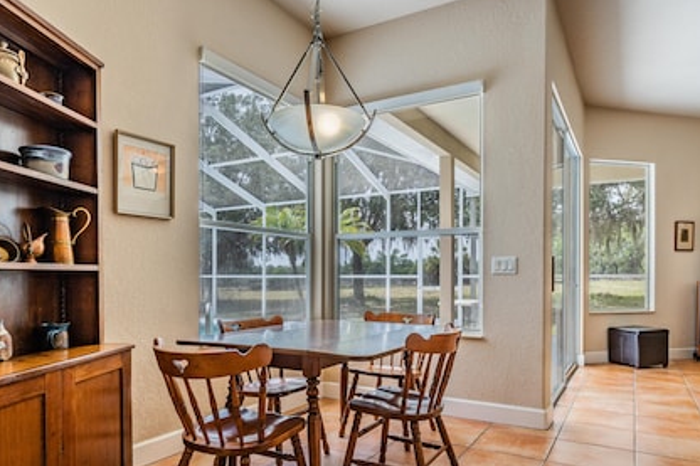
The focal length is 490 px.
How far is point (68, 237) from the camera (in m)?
2.09
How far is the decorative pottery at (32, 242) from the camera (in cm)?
199.3
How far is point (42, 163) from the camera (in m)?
2.01
